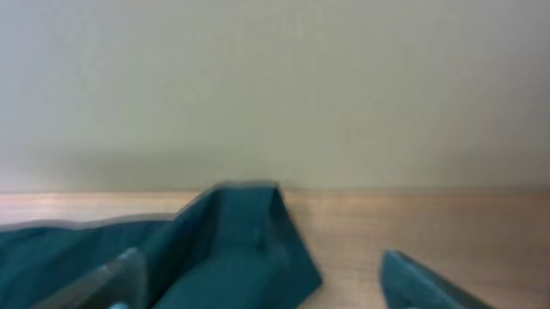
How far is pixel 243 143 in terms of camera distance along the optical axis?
1.125 ft

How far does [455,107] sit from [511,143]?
93 millimetres

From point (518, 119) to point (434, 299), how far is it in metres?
0.317

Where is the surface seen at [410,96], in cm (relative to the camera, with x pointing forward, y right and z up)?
(28.3, 13.1, 5.6)

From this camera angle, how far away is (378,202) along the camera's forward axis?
38.5cm

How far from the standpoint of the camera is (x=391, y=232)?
353mm

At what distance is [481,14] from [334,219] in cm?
25.5

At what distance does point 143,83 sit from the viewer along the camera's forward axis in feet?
0.943

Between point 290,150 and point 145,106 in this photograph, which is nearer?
point 145,106

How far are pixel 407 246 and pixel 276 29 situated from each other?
0.278 meters

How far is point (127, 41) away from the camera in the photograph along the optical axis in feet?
0.838

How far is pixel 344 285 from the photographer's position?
314mm

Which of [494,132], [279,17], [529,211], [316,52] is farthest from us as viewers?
[529,211]

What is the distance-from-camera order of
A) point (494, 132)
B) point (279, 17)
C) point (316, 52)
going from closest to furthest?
1. point (279, 17)
2. point (316, 52)
3. point (494, 132)

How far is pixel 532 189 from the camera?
376 millimetres

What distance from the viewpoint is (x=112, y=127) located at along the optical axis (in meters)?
0.335

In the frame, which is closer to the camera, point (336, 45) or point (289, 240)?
point (336, 45)

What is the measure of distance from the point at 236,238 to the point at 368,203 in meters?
0.177

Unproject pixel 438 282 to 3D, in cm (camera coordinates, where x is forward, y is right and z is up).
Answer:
(7.0, 3.9, -3.1)

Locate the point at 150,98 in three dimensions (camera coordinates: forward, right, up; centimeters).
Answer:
(30.1, -13.0, 5.8)

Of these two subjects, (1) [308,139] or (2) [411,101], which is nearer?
(2) [411,101]

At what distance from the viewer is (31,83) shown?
0.969 feet

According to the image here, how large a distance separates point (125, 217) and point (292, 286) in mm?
252
